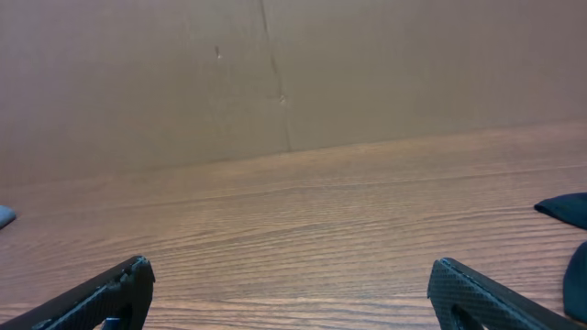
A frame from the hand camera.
[request] Should the hand be moved left or right to match up with the plain black soft fabric garment located at (565, 207)? Tell me briefly.
[reply] Going by the photo, right.
[request] Along the approach direction, how far is the plain black soft fabric garment located at (565, 207) past the fingertips, in inches? Tell me briefly.
[reply] Around 8 in forward.
